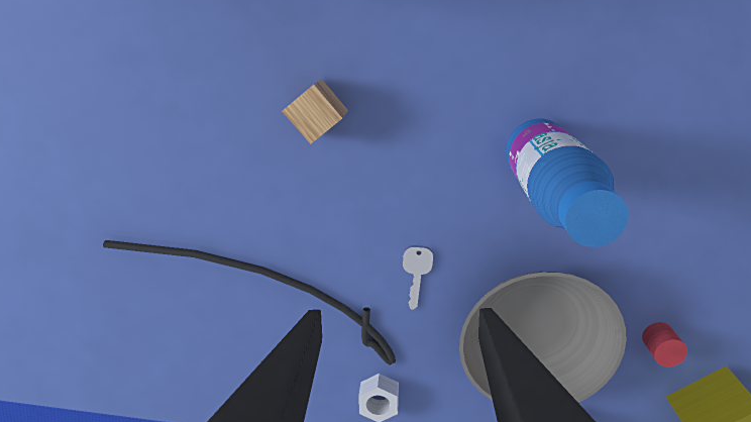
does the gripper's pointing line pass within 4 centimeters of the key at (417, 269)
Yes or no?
No
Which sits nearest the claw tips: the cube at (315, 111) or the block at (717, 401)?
The cube
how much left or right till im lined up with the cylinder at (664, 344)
20.5 centimeters right
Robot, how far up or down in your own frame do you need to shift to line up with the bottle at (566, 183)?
1.2 centimeters up
